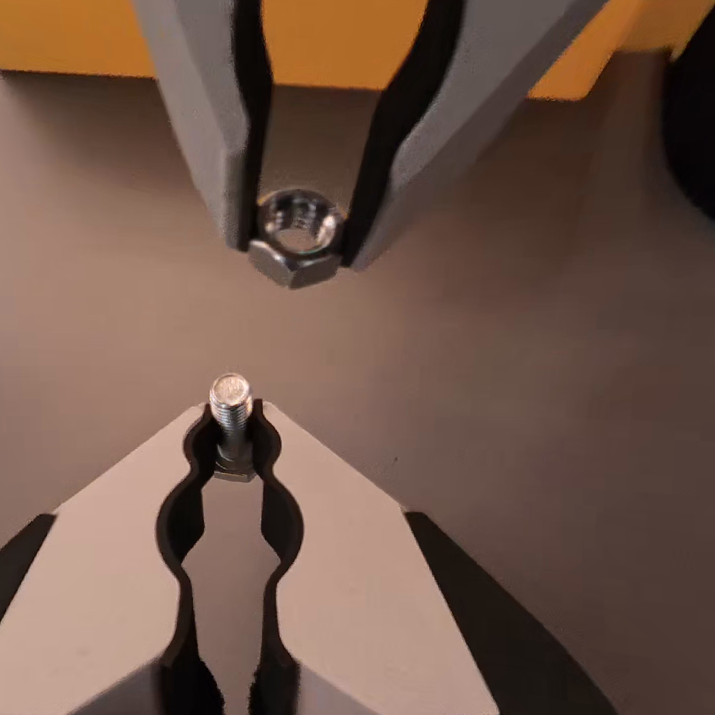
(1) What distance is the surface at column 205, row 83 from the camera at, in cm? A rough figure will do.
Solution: Approximately 8 centimetres
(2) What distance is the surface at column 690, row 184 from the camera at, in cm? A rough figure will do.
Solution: Approximately 23 centimetres
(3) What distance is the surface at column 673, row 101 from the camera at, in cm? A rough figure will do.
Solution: Approximately 24 centimetres
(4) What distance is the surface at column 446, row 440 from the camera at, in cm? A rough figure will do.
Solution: Approximately 21 centimetres
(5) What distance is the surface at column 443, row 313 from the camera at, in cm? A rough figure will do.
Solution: Approximately 22 centimetres
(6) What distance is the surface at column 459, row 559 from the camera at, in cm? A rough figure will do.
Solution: Approximately 9 centimetres
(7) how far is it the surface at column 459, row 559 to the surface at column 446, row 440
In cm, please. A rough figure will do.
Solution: Approximately 12 centimetres
